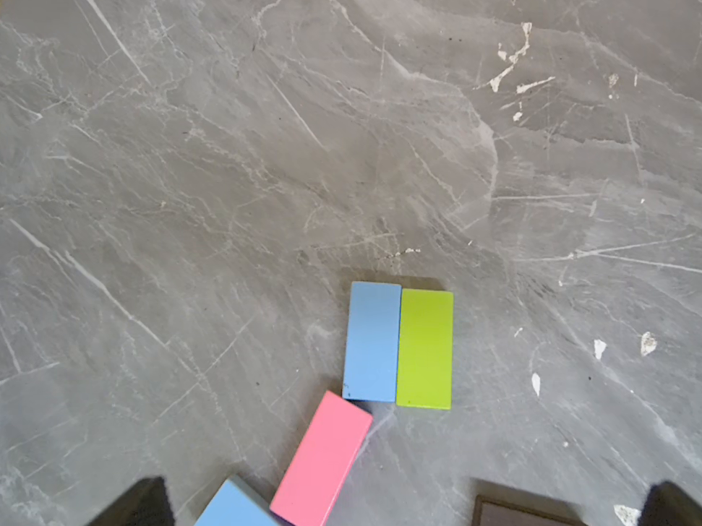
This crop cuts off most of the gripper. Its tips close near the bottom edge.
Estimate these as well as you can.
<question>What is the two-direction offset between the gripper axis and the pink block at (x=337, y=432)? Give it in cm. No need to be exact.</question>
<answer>3 left, then 11 down</answer>
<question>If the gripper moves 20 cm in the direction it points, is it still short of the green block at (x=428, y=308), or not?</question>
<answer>No.</answer>
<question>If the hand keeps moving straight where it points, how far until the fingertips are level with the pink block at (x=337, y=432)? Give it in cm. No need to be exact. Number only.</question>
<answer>12</answer>
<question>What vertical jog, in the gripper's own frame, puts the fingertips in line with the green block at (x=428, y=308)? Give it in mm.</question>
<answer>72 down</answer>
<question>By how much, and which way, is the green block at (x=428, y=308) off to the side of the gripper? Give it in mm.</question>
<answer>18 right</answer>
